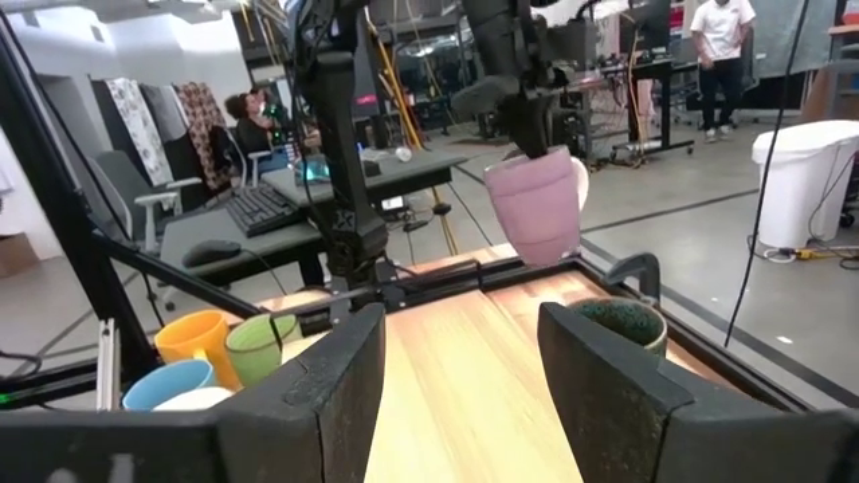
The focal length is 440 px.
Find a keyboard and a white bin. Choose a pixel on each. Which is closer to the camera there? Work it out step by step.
Keyboard: at (261, 209), depth ≈ 119.2 cm
White bin: at (815, 146), depth ≈ 208.9 cm
Depths: 119.2 < 208.9
Answer: keyboard
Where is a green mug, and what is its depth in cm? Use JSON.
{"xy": [251, 344], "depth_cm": 54.1}
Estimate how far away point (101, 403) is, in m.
0.58
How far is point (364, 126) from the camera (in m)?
1.23
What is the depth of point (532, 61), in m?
0.42
